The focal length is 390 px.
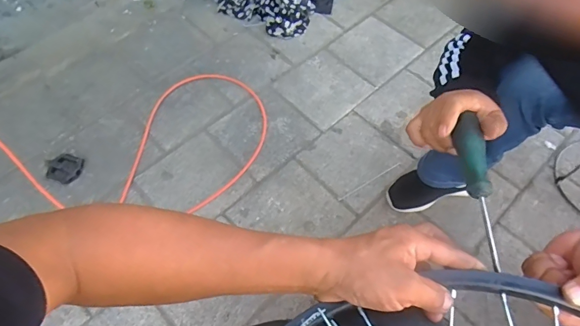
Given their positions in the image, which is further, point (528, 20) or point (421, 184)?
point (421, 184)

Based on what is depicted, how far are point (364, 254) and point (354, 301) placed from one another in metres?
0.040

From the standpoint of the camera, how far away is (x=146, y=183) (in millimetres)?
1003

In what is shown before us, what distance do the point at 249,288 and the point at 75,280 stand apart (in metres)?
0.138

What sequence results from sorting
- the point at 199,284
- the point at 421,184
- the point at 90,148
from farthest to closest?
the point at 90,148, the point at 421,184, the point at 199,284

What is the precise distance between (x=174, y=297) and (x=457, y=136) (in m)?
0.353

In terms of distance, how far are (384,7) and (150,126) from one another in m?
0.952

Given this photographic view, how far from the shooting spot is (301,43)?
1312mm

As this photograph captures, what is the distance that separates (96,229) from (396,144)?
3.039ft

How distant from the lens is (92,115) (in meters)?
1.101

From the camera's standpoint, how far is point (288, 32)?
1.316 meters

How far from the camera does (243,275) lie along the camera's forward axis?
334 millimetres

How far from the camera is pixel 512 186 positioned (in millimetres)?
1021

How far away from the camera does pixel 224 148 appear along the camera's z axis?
1.075 m

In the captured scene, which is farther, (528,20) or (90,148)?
(90,148)

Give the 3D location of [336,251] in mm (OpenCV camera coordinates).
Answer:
(40, 77, 339)

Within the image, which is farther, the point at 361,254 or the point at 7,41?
the point at 7,41

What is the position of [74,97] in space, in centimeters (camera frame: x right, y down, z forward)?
(-64.8, -19.8, 117.0)

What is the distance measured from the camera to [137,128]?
1092mm

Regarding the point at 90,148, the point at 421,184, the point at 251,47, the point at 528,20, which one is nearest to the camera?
the point at 528,20

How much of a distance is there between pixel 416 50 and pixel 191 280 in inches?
48.75

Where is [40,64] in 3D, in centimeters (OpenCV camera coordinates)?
(-76.1, -30.1, 118.8)

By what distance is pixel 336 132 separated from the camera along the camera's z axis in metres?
1.116
